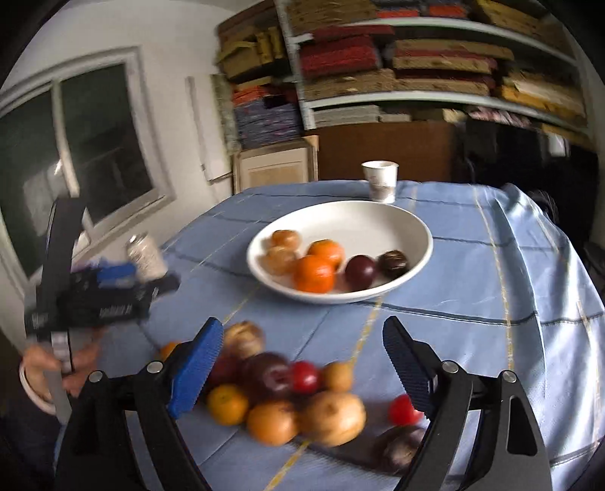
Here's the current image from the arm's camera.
(1) Looking at this photo, what's the depth of the bowl seen at (424, 242)?
Solution: About 10.9 inches.
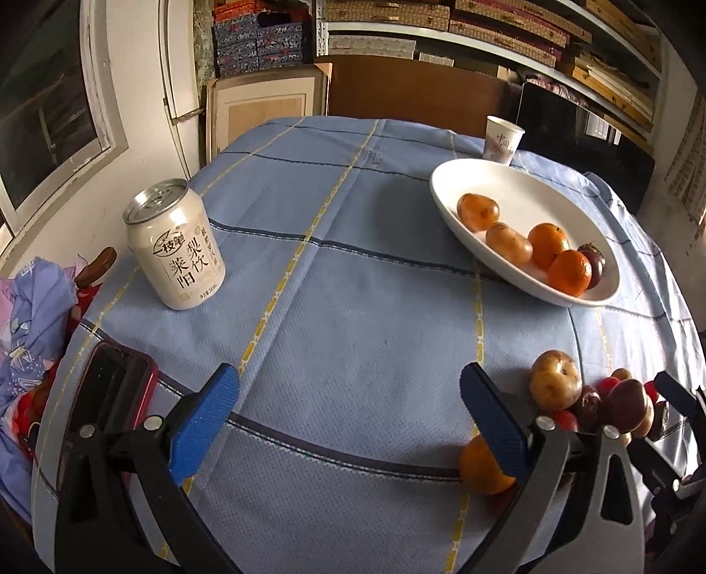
(2) Looking at this photo, what's the depth of the white drink can seen at (177, 247)?
Solution: About 5.9 inches.
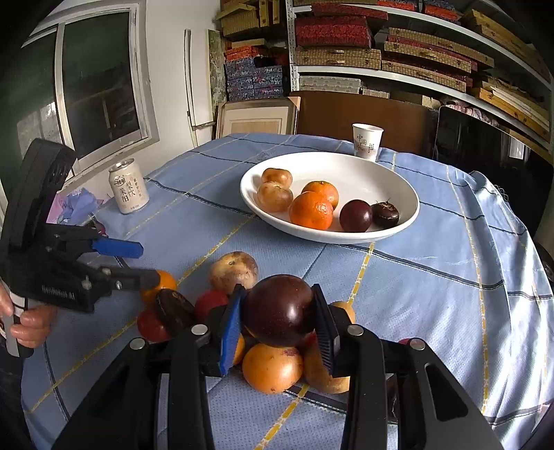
(3) Looking at this photo, what's the depth of the dark plum seen at (278, 309)?
Solution: About 3.7 inches.
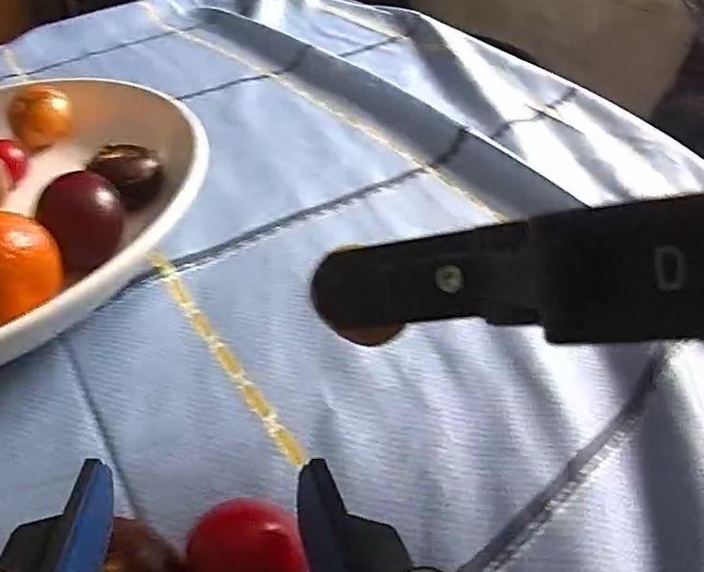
(4) Looking at this photo, what's the depth of the blue checked tablecloth seen at (444, 124)?
Solution: About 12.9 inches.
